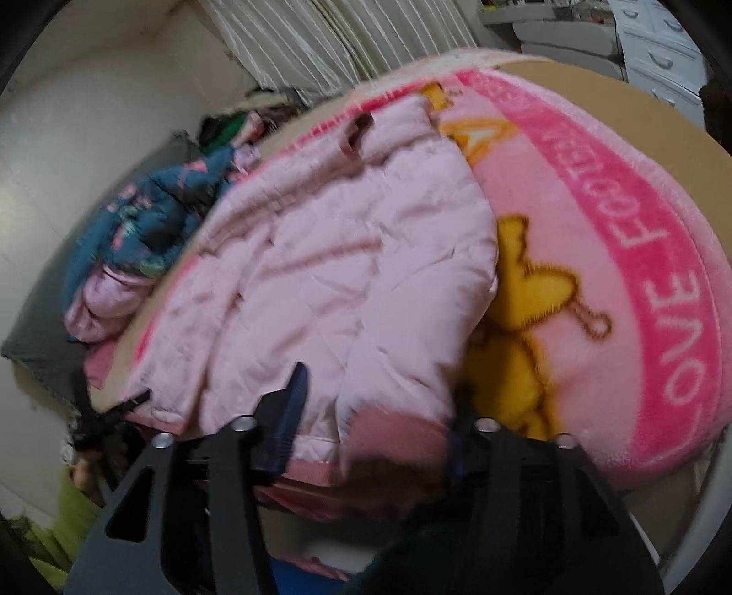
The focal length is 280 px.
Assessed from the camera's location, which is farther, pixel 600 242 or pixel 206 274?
pixel 206 274

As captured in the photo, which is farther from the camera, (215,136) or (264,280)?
(215,136)

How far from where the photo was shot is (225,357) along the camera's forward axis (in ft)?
0.79

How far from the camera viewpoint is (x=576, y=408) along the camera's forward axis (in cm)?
10.8

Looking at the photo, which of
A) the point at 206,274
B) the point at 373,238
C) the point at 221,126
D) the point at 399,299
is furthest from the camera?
the point at 221,126

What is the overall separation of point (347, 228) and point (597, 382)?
0.24m

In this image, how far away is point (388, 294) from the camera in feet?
0.51

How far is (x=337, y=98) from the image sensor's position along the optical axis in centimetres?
140.3

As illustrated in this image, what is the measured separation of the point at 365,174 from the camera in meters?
0.34

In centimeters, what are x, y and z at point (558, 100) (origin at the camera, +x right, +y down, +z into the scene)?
(31.3, -32.4, 28.0)

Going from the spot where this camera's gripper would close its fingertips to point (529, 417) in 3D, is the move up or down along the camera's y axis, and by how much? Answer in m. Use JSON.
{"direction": "down", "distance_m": 0.025}

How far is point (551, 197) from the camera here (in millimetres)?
194

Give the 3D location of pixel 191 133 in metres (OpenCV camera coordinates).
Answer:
(-1.703, -1.646, 2.003)

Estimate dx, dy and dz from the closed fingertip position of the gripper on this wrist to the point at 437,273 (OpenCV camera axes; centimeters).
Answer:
(3.8, -5.1, 1.8)

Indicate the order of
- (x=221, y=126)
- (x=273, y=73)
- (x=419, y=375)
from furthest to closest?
(x=273, y=73)
(x=221, y=126)
(x=419, y=375)

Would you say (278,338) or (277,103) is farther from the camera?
(277,103)

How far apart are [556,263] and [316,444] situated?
0.20 metres

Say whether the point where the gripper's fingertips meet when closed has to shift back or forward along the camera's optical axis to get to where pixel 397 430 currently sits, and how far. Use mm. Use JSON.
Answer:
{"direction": "back", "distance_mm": 36}

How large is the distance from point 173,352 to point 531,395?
1.266ft

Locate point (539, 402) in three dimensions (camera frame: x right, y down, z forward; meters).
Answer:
(0.093, 0.054, 0.121)

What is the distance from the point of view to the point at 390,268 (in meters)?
0.18

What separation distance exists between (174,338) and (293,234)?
21.9 centimetres

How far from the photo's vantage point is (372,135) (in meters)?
0.36

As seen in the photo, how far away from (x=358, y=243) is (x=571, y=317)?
0.572 feet

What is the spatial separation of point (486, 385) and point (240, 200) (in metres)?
0.47

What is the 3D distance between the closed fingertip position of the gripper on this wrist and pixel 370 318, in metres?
0.03

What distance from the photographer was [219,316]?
0.29 m
